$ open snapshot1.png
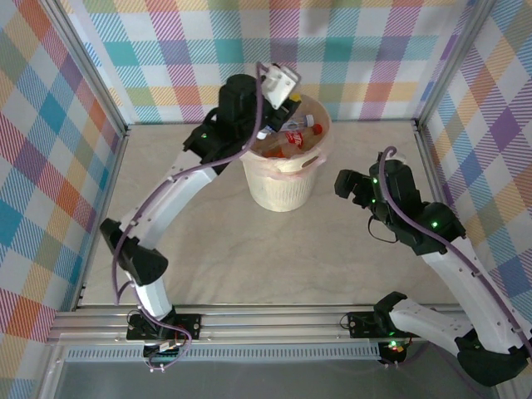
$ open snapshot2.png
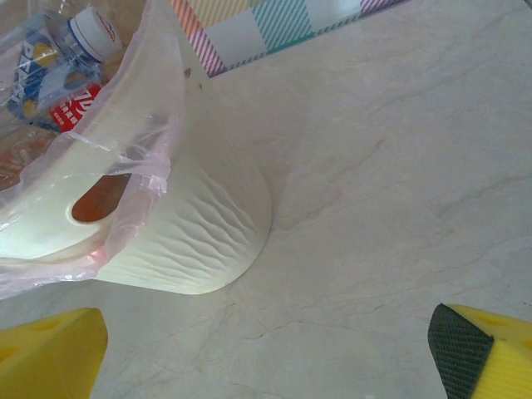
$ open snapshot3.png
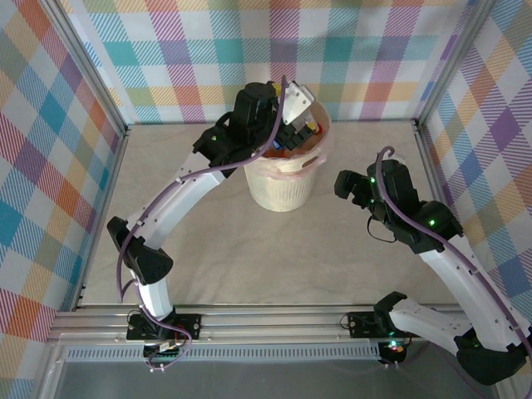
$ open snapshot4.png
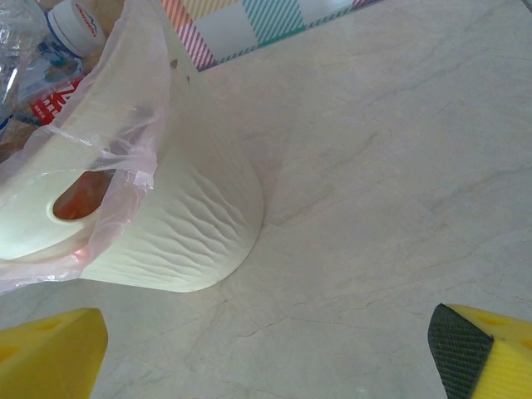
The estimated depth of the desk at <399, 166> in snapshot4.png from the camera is 16.2 in.
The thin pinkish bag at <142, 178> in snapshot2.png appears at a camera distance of 8.1 in.
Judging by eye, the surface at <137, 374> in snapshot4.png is 16.3 in from the camera.
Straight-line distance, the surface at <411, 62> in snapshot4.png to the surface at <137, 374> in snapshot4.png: 22.4 in.
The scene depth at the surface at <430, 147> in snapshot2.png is 16.5 in.
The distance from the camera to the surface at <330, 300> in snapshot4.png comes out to 14.7 in.
